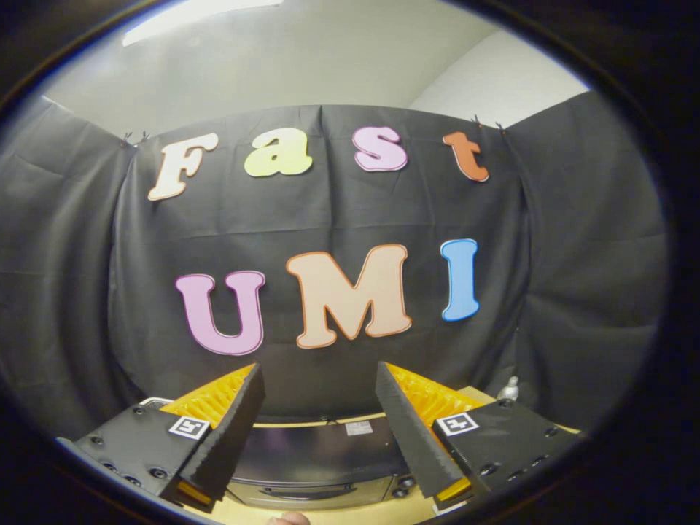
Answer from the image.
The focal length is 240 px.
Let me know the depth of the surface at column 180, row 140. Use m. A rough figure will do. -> about 0.68 meters
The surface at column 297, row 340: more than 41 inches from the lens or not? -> no
